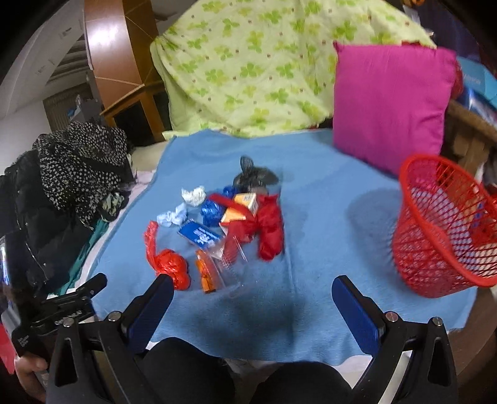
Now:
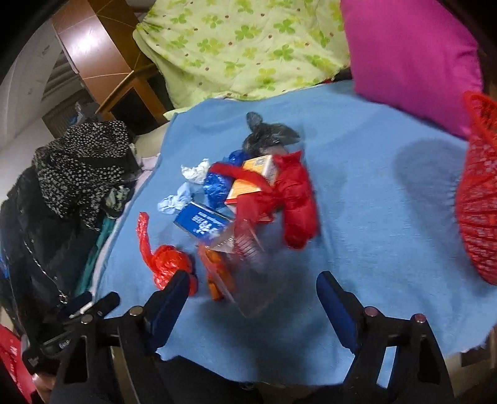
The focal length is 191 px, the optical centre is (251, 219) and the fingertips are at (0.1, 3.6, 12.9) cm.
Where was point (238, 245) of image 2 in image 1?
[226, 255]
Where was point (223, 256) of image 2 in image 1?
[214, 261]
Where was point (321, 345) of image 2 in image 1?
[281, 328]
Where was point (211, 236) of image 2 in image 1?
[209, 245]
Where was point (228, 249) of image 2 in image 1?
[218, 256]
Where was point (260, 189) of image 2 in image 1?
[245, 218]
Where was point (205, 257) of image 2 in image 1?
[201, 260]
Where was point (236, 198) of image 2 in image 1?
[229, 222]
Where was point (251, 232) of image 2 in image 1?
[237, 246]
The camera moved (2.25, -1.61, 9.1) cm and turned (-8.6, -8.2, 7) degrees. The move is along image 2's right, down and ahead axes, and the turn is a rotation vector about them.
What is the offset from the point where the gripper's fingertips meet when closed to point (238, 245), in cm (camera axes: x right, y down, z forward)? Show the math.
In image 1: (226, 255)
Lens distortion: small
Corrected for the turn = (226, 255) rotated by (8.6, 8.2, -7) degrees = (256, 227)
Disparity in x = 256 - 238 = 18 px
Pixels from centre = 256 - 251 = 5 px
Depth = (focal length * move right - pixels from centre * move ahead) / disparity = (191 * 2.25 - 5 * 9.1) / 18 = (429.75 - 45.5) / 18 = 384.25 / 18 = 21.3 cm
Right of the camera = (x - centre x) * depth / focal length = (238 - 251) * 21.3 / 191 = -1.4 cm
Down from the camera = (y - centre y) * depth / focal length = (245 - 219) * 21.3 / 191 = 2.9 cm
Offset = (right, down, depth) - fingertips = (-1.4, 2.9, 21.3) - (0.1, 3.6, 12.9) = (-1.5, -0.7, 8.4) cm
Between the fingers? no
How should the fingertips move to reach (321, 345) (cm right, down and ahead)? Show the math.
In image 1: (281, 328)
Lens distortion: too large to triangulate
Depth by eye ~ 13.3 cm
Right of the camera ~ 6.2 cm
Down from the camera ~ 11.1 cm
Offset = (right, down, depth) - fingertips = (6.2, 11.1, 13.3) - (0.1, 3.6, 12.9) = (6.1, 7.5, 0.4) cm
Between the fingers? no
